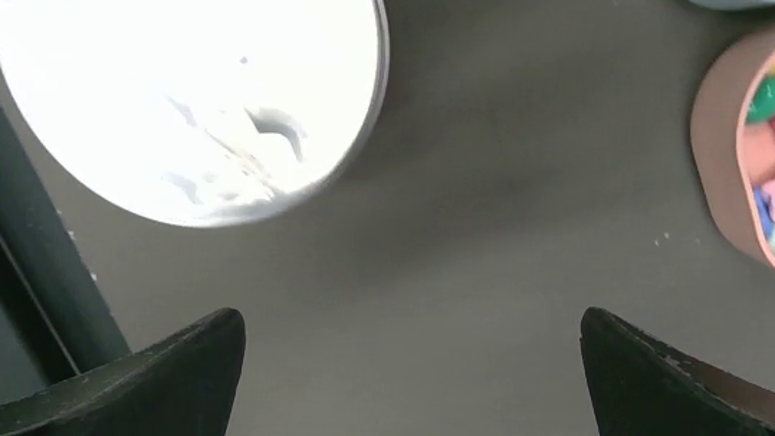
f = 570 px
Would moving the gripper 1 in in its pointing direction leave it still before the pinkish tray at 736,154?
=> Yes.
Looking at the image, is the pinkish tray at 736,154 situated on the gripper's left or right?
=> Right.
